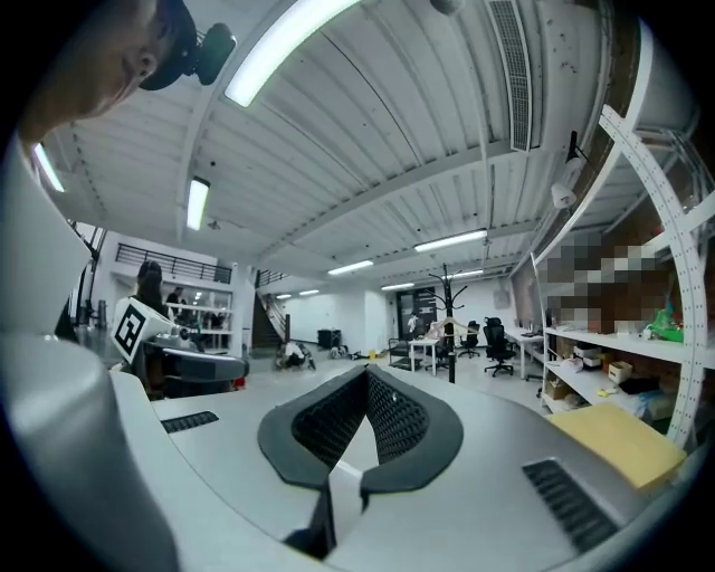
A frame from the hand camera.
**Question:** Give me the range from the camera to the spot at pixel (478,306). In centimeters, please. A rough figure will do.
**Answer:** 526 centimeters

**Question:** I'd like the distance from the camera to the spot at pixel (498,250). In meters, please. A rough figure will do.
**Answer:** 3.81 meters

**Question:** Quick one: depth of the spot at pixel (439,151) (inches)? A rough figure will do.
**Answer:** 55 inches

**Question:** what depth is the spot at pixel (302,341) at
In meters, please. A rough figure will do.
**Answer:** 6.13 meters

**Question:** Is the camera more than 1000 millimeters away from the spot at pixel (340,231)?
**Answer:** Yes

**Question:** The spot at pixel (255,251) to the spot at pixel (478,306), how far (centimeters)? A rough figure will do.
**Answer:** 709 centimeters

